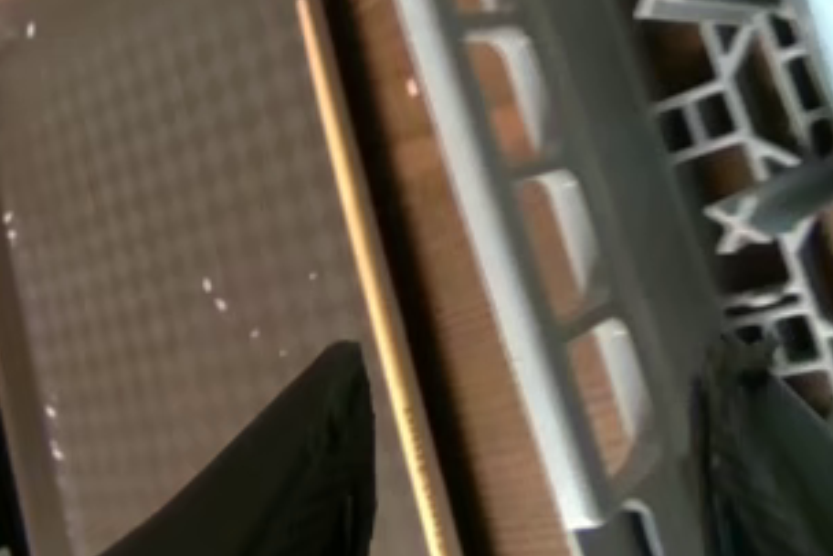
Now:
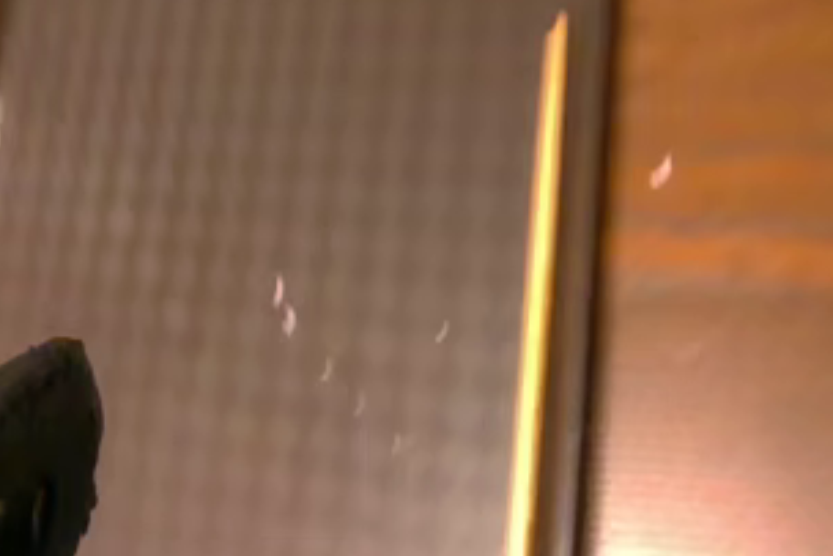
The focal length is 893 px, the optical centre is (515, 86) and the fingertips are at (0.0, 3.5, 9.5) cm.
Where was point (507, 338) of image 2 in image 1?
[349, 261]
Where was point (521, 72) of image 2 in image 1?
[293, 45]
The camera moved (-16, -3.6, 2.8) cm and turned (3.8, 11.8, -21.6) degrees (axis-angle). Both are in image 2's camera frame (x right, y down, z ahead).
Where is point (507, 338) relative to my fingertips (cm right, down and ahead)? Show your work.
Match in image 1: (349, 261)
Lens distortion: small
Corrected for the turn = (349, 261) rotated by (-3.8, -11.8, 21.6) degrees = (78, 220)
Shift in x = 78 - 507 = -429 px
Pixels from centre = 78 - 515 = -437 px
Depth = (focal length · move right - pixels from centre · move ahead) / shift = (893 · (-16) - (-437) · 2.8) / (-429) = (-14288 - (-1223.6)) / (-429) = -13064.4 / (-429) = 30.5 cm
Right of the camera = (x - centre x) · depth / focal length = (507 - 515) · 30.5 / 893 = -0.3 cm
Down from the camera = (y - centre y) · depth / focal length = (338 - 86) · 30.5 / 893 = 8.6 cm
From the fingertips = (right, down, depth) - fingertips = (-0.3, 8.6, 30.5) - (0.0, 3.5, 9.5) = (-0.3, 5.1, 21.0) cm
Is that point where the fingertips would close? no
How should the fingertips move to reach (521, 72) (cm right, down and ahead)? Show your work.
Match in image 1: (293, 45)
Lens distortion: small
Corrected for the turn = (293, 45) rotated by (-3.8, -11.8, 21.6) degrees = (113, -18)
Shift in x = 113 - 521 = -408 px
Pixels from centre = 113 - 515 = -402 px
Depth = (focal length · move right - pixels from centre · move ahead) / shift = (893 · (-16) - (-402) · 2.8) / (-408) = (-14288 - (-1125.6)) / (-408) = -13162.4 / (-408) = 32.3 cm
Right of the camera = (x - centre x) · depth / focal length = (521 - 515) · 32.3 / 893 = 0.2 cm
Down from the camera = (y - centre y) · depth / focal length = (72 - 86) · 32.3 / 893 = -0.5 cm
From the fingertips = (right, down, depth) - fingertips = (0.2, -0.5, 32.3) - (0.0, 3.5, 9.5) = (0.2, -4.0, 22.8) cm
Is that point where the fingertips would close? no
